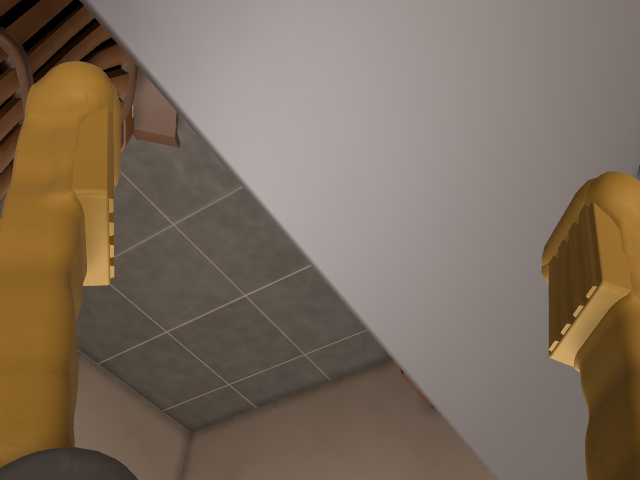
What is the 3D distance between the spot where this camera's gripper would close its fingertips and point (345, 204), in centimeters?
31.2

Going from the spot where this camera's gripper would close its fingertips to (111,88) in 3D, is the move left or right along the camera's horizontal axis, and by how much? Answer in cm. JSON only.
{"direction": "left", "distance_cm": 4.8}

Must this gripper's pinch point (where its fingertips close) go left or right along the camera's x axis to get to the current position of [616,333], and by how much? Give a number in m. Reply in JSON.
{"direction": "right", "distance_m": 0.044}

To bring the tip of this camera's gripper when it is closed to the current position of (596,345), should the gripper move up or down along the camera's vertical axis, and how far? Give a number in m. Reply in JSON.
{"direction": "down", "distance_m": 0.035}

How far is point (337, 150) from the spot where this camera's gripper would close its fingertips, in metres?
0.286

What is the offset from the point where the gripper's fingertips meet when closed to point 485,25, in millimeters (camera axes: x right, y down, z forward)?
(94, -115, 222)

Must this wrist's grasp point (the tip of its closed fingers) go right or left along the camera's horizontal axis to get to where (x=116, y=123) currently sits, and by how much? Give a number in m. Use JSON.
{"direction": "left", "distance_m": 0.048}

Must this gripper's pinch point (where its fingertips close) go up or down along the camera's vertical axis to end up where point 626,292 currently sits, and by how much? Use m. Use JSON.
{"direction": "down", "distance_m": 0.025}

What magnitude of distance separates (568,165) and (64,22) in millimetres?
673

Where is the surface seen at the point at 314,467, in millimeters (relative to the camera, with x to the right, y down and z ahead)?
(-16, 654, 1684)

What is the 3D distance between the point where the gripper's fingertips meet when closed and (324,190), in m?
0.305

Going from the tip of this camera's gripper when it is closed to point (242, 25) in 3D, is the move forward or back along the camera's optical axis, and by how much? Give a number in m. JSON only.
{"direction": "forward", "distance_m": 0.227}

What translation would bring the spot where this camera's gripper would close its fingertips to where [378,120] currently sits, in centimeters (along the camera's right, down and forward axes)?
(3.3, -6.6, 26.5)

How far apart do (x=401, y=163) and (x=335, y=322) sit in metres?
1.321

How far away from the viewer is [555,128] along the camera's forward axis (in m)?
0.399

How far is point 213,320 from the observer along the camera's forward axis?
5.646ft

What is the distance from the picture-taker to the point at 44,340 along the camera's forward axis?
7.2 cm

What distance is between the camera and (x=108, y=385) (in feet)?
6.154

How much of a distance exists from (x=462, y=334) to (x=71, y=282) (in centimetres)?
48.5

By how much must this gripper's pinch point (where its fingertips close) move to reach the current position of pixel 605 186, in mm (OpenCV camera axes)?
(54, 4, -10)
